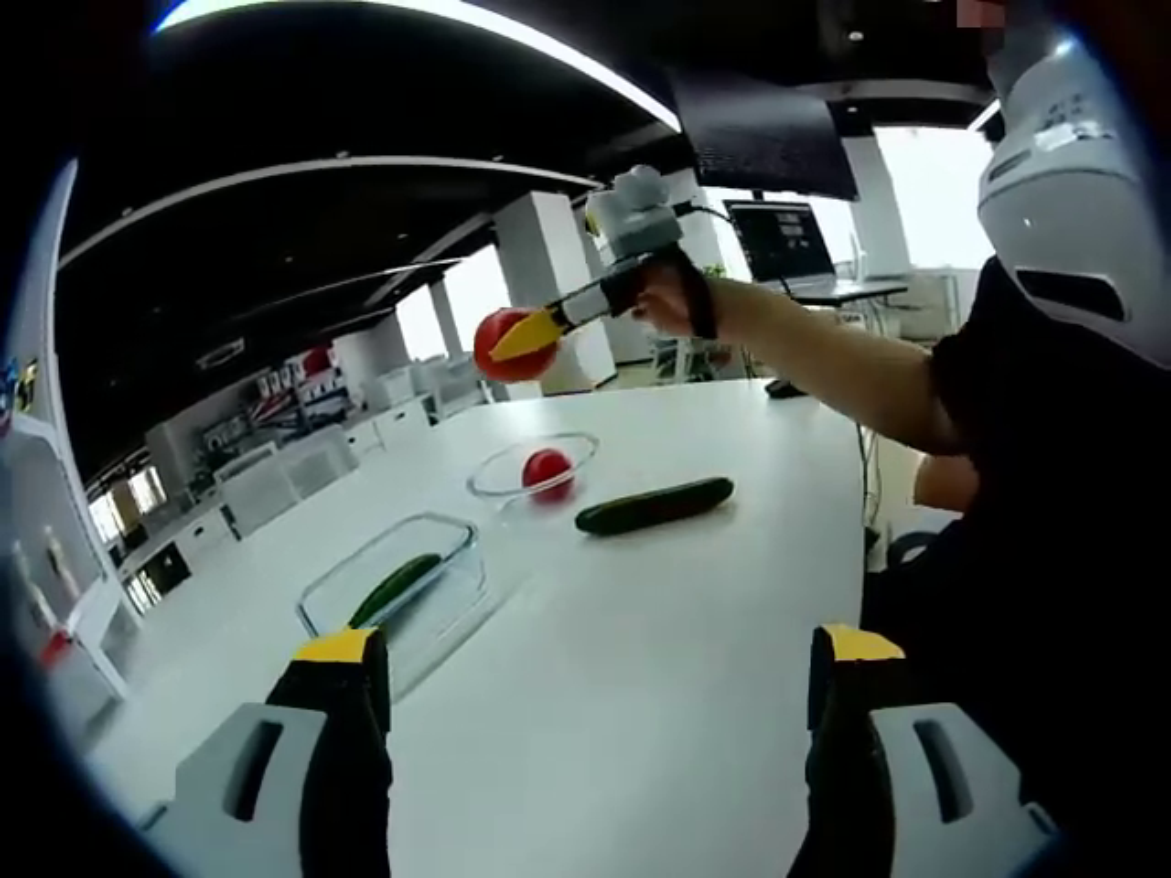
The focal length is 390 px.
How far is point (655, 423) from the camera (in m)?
0.68
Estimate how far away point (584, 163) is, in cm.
358.6
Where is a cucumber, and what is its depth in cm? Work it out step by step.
Location: (655, 507)
Edge pixels: (577, 526), (732, 488)
Apparent size = sqrt((732 - 577)**2 + (526 - 488)**2) = 160 px
Real size ~ 16.3 cm
Distance from the camera = focal length * real size / apparent size = 390 * 16.3 / 160 = 39.7 cm
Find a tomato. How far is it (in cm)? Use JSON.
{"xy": [526, 366], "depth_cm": 30.6}
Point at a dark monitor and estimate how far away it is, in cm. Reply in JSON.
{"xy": [778, 233], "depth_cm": 79.2}
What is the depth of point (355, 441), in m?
2.11
